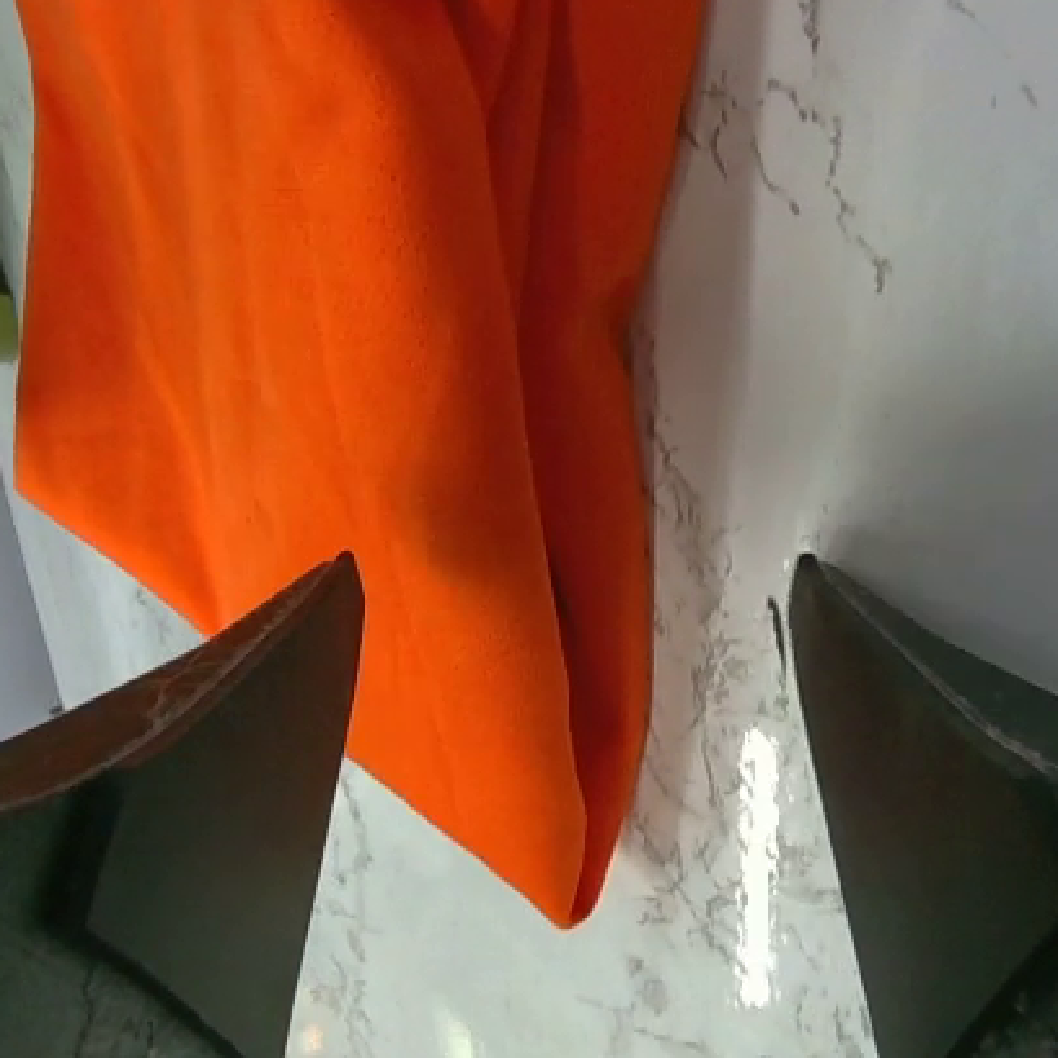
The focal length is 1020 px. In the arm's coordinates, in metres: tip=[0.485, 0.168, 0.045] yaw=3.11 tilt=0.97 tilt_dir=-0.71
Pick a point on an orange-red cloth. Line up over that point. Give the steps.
Orange-red cloth: at (360, 65)
Where the gripper would land: (707, 532)
Error right in the picture ≈ -0.011 m
Error up in the picture ≈ 0.072 m
Picture right, in the arm's axes = (cos(yaw), sin(yaw)) = (cos(3.11), sin(3.11)) = (-1.000, 0.032)
Picture up, in the arm's axes = (-sin(yaw), cos(yaw)) = (-0.032, -1.000)
Move = error right × picture right + error up × picture up = -0.011 × (-1.000, 0.032) + 0.072 × (-0.032, -1.000) = (0.009, -0.072) m
Target = tip + move = (0.485, 0.168) + (0.009, -0.072) = (0.494, 0.096) m
Distance to move = √(0.009² + (-0.072)²) = 0.073 m
Lined up already (within 0.02 m)? 0.073 ≥ 0.02, so no
